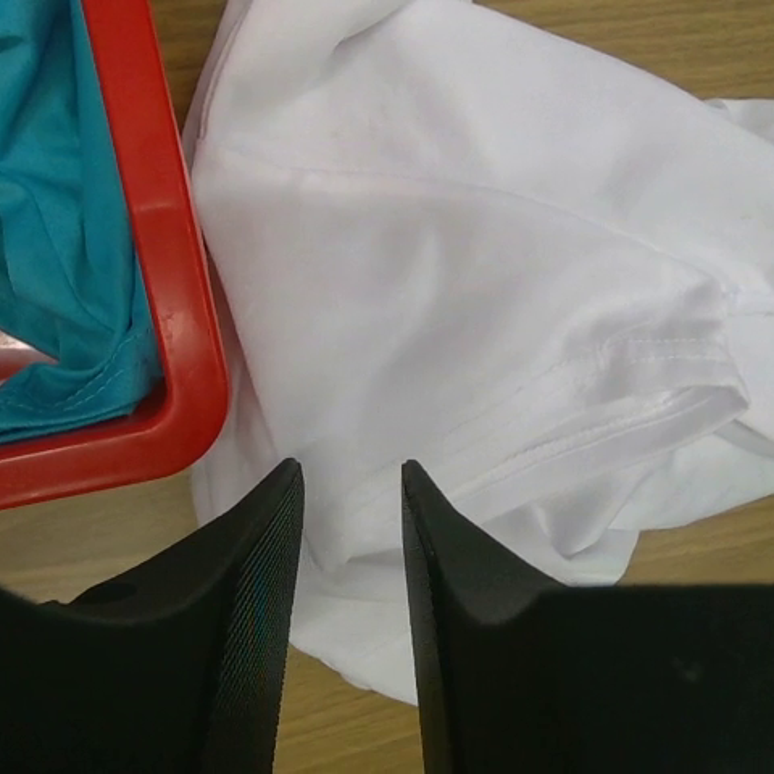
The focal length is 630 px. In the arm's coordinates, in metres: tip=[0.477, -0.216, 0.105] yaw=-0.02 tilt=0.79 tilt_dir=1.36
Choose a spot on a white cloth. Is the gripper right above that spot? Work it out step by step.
White cloth: at (529, 270)
Spot straight below the gripper: (329, 443)
Error right in the picture ≈ 0.064 m
Error up in the picture ≈ 0.052 m
Picture right, in the arm's axes = (cos(yaw), sin(yaw)) = (cos(-0.02), sin(-0.02)) = (1.000, -0.020)
Picture up, in the arm's axes = (-sin(yaw), cos(yaw)) = (0.020, 1.000)
Move = error right × picture right + error up × picture up = 0.064 × (1.000, -0.020) + 0.052 × (0.020, 1.000) = (0.065, 0.051) m
New position = tip + move = (0.477, -0.216) + (0.065, 0.051) = (0.542, -0.165) m
Distance to move = √(0.065² + 0.051²) = 0.083 m
Lined up (within 0.02 m)? 0.083 ≥ 0.02, so no
